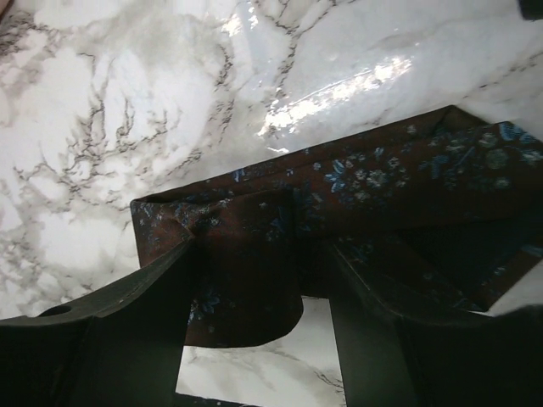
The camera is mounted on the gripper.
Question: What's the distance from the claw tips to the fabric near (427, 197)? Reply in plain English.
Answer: Straight-line range from the fingertips to the fabric near (427, 197): 7.2 centimetres.

